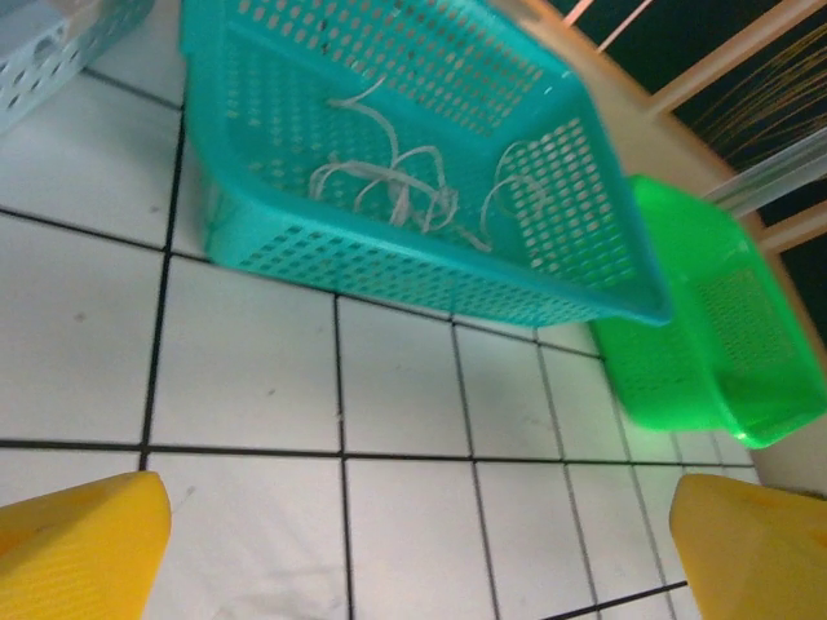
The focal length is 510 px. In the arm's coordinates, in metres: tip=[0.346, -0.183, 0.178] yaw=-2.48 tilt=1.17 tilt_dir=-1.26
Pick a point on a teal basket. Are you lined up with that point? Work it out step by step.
Teal basket: at (469, 89)
Going straight down, the gripper lands at: (148, 576)
Offset right in the picture ≈ 0.143 m
Offset up in the picture ≈ 0.389 m
Picture right, in the arm's axes = (cos(yaw), sin(yaw)) = (cos(-2.48), sin(-2.48)) = (-0.789, -0.614)
Picture up, in the arm's axes = (-sin(yaw), cos(yaw)) = (0.614, -0.789)
Move = offset right · picture right + offset up · picture up = 0.143 · (-0.789, -0.614) + 0.389 · (0.614, -0.789) = (0.126, -0.395) m
New position = tip + move = (0.346, -0.183) + (0.126, -0.395) = (0.472, -0.578) m
Length of the move = √(0.126² + (-0.395)²) = 0.415 m
Lined up (within 0.02 m)? 0.415 ≥ 0.02, so no
